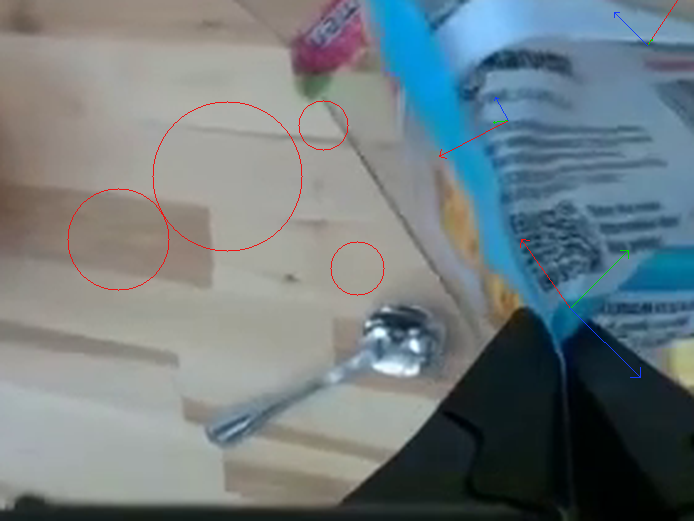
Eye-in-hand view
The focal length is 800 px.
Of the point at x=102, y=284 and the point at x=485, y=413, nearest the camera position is the point at x=485, y=413.
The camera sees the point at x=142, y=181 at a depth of 469mm.
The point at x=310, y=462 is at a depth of 472mm.
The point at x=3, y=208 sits 521mm from the camera.
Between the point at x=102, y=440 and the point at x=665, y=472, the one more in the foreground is the point at x=665, y=472.
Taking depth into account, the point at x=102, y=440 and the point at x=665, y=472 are 518mm apart.
